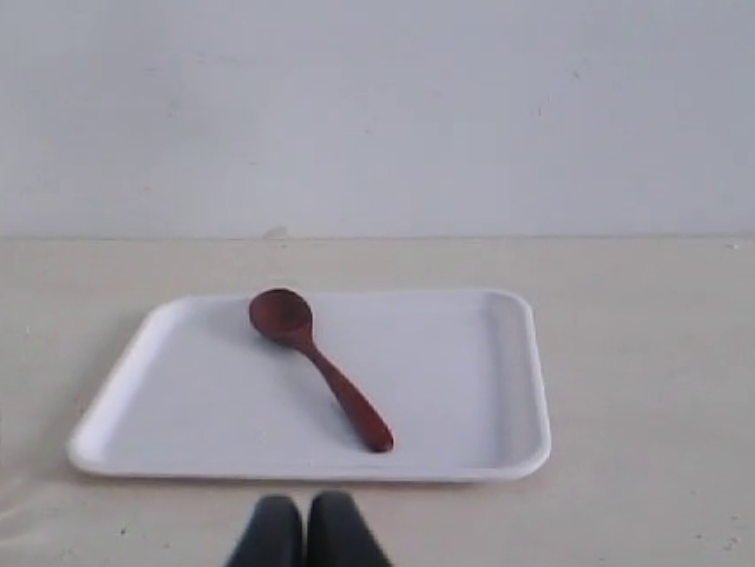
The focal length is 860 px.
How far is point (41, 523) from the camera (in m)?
0.445
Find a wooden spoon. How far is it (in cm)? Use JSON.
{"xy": [280, 309], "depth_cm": 59.2}
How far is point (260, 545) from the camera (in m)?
0.099
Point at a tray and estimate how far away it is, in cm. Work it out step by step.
Pixel: (201, 401)
Edges: (102, 386), (543, 386)
Span in pixels = 543 − 102 = 441 px
Actual span ≈ 26.1 cm
Distance = focal length × actual span / span in pixels = 860 × 26.1 / 441 = 50.9 cm
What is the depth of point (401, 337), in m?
0.564
